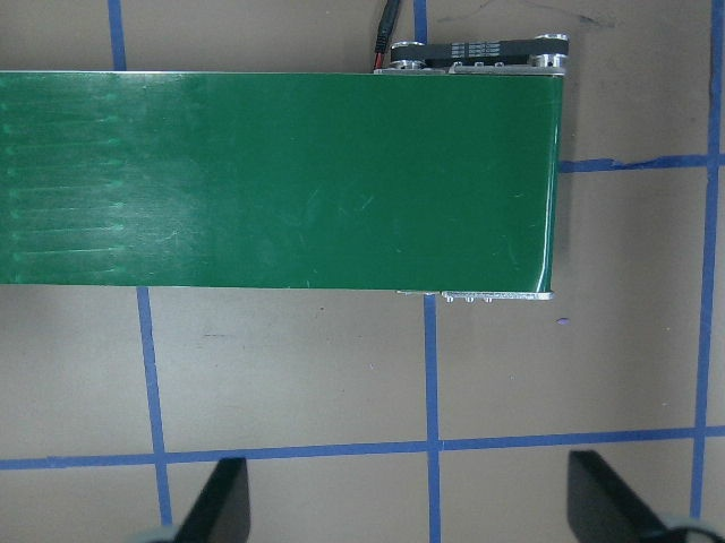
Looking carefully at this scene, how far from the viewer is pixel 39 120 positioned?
355mm

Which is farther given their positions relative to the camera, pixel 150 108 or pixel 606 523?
pixel 150 108

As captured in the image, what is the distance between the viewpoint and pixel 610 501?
118 millimetres

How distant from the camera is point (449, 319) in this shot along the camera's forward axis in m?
0.443

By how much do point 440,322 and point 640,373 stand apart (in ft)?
0.591

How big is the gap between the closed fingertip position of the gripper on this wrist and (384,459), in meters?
0.321

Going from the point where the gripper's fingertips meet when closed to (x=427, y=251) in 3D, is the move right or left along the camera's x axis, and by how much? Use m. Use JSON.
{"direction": "right", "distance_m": 0.030}

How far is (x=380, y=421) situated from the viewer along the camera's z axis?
17.97 inches

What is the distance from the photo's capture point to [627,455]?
18.19 inches

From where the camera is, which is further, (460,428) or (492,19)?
(460,428)

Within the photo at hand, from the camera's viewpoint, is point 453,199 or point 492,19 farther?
point 492,19

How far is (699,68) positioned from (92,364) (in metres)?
0.557

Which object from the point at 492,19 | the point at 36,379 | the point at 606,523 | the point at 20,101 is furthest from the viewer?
the point at 36,379

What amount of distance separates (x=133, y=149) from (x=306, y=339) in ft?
0.653

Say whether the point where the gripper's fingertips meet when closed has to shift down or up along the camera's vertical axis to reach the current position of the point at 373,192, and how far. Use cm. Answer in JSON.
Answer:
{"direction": "up", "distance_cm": 11.2}

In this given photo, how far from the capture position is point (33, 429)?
1.498ft

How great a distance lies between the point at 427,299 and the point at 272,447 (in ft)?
0.619

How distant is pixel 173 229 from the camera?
1.196ft

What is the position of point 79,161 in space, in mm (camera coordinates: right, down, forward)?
(-199, -73, 358)

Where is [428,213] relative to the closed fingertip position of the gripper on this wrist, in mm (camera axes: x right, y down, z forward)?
(30, -98, 204)

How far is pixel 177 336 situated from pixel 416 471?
23.9 cm

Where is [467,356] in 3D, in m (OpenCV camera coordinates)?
(0.084, 0.076, 0.448)

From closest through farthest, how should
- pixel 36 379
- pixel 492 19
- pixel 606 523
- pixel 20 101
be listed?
pixel 606 523 < pixel 20 101 < pixel 492 19 < pixel 36 379

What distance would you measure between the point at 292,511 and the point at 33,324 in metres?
0.277

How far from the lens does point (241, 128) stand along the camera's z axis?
14.00 inches

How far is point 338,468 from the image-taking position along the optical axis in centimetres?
46.3

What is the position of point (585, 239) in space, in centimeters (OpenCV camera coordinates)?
(17.9, -2.4, 43.4)
